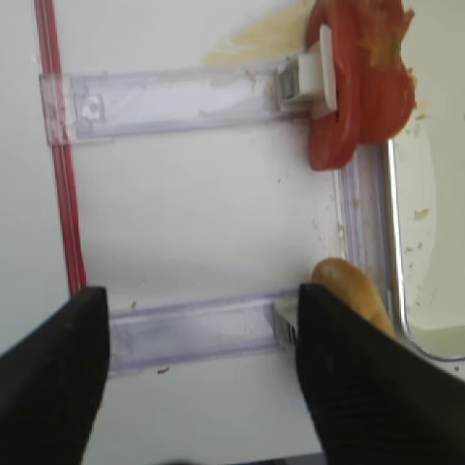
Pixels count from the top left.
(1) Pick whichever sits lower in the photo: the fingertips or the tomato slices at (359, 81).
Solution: the fingertips
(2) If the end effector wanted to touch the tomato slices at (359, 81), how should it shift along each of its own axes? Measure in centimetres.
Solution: 7.9 right, 4.3 up and 14.0 forward
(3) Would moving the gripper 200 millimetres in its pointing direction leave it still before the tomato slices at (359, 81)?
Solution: no
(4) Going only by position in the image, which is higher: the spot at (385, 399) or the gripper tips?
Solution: the gripper tips
